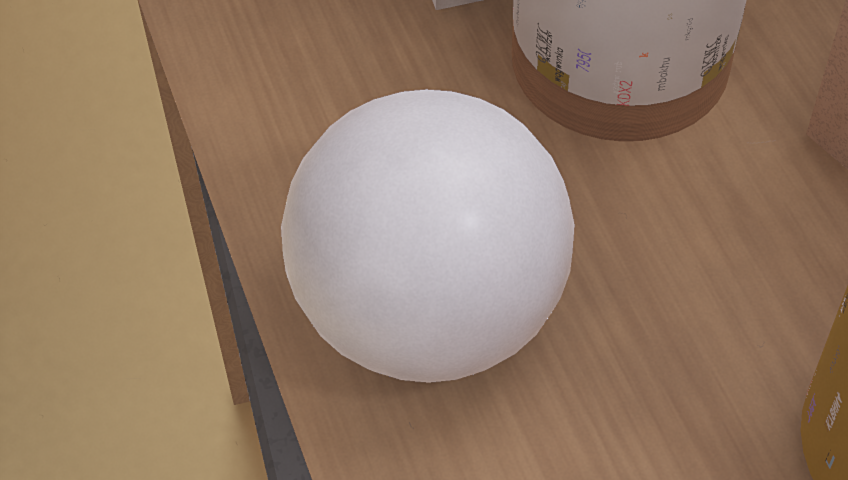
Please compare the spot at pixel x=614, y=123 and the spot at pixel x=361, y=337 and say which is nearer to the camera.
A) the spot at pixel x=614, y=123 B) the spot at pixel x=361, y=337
B)

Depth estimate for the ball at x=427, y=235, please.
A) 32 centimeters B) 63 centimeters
A)

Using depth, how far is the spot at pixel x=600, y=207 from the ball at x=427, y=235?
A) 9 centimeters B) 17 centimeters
A)

